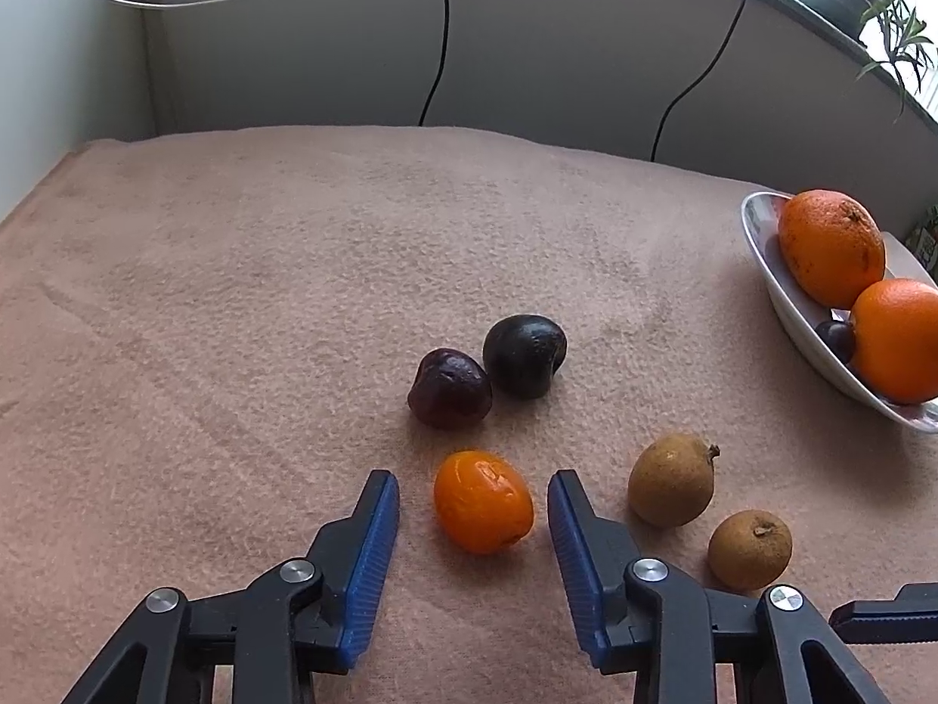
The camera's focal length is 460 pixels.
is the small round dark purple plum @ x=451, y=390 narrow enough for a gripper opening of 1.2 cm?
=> No
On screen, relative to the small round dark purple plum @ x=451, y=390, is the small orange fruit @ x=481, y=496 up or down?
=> down
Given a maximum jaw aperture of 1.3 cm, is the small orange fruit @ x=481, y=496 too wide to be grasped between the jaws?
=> Yes
